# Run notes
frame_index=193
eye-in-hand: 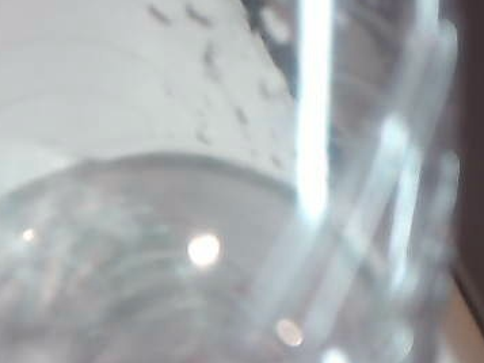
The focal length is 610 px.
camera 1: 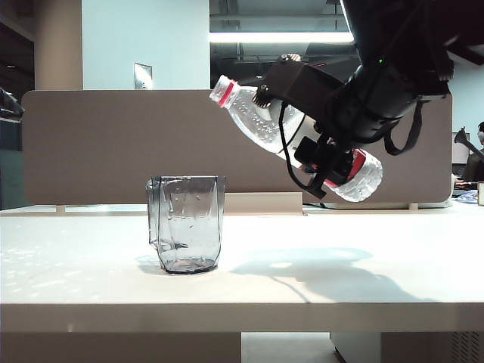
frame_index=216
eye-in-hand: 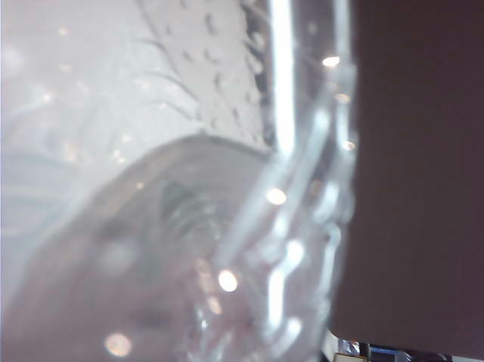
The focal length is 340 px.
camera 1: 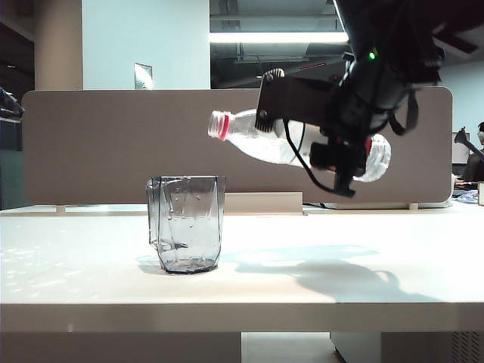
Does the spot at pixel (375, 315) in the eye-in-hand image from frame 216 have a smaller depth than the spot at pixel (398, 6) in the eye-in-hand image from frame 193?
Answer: yes
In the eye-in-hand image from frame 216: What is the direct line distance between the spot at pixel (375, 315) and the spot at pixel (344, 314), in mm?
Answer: 50 mm
